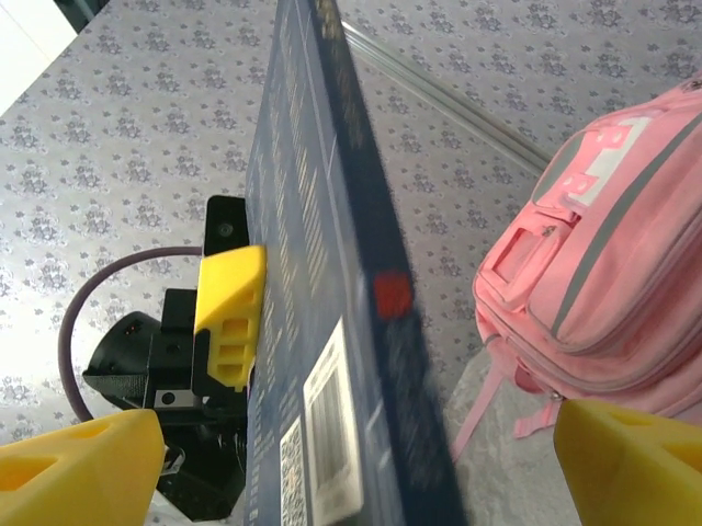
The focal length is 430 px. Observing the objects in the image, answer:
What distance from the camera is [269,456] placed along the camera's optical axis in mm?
129

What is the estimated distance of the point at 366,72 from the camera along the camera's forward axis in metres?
0.882

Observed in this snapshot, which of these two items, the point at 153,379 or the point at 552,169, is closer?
the point at 153,379

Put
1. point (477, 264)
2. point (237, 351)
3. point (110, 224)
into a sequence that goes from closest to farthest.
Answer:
point (237, 351) < point (110, 224) < point (477, 264)

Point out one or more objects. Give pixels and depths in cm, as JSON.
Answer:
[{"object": "bag", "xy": [614, 251], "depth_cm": 32.8}, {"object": "book", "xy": [318, 330], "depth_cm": 8.6}]

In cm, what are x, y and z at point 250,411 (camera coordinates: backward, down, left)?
(-17.3, 6.0, 4.1)

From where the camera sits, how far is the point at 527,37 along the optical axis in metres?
0.682

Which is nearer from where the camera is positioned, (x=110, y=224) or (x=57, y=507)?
(x=57, y=507)

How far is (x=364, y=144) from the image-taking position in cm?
7.7

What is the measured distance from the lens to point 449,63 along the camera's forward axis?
0.819 metres

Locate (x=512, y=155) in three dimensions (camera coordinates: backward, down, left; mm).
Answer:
(-895, -228, -336)

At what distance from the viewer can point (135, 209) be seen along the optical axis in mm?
763

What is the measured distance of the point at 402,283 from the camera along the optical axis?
0.200 feet

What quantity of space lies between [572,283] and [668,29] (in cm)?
45.0

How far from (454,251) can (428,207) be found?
0.333 feet

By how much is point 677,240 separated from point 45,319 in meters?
0.855

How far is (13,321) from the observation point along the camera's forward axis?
0.703m

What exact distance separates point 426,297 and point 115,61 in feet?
2.429
